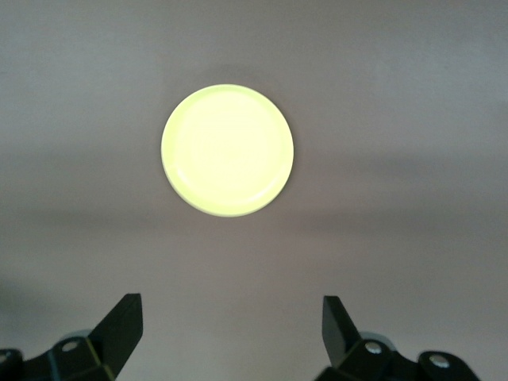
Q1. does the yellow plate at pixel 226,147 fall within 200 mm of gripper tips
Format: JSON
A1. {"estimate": false}

